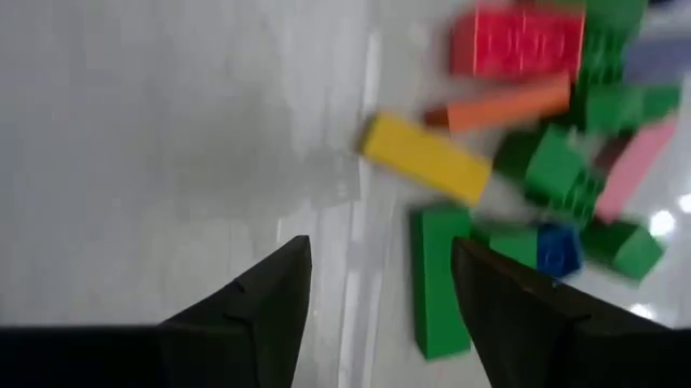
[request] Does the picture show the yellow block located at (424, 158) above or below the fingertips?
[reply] above
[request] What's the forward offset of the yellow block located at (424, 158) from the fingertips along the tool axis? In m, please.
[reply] 0.083 meters
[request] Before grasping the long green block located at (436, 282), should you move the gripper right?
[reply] yes
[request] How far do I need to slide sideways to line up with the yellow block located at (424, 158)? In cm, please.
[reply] 3.1 centimeters right
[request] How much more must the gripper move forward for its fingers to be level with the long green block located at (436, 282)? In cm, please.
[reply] 7.3 centimeters
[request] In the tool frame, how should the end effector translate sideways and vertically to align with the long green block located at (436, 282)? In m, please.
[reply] 0.041 meters right / 0.061 meters down
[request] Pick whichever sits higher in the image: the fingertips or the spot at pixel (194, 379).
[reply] the fingertips
